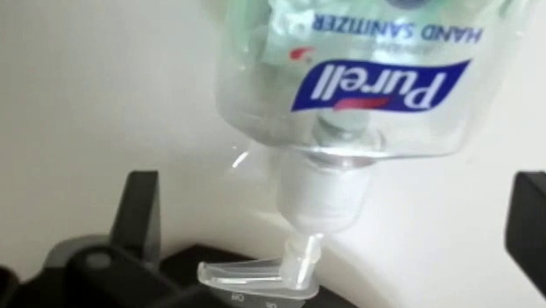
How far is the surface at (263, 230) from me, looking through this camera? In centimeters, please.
Estimated at 25.0 centimeters.

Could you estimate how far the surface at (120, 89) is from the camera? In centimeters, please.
The depth is 20.2 centimeters.

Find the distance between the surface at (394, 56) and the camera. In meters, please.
0.147 meters or so.

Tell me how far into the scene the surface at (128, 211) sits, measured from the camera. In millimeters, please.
I'd say 135 millimeters.

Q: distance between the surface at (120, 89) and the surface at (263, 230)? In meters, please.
It's about 0.082 meters.

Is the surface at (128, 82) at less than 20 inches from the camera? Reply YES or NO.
YES

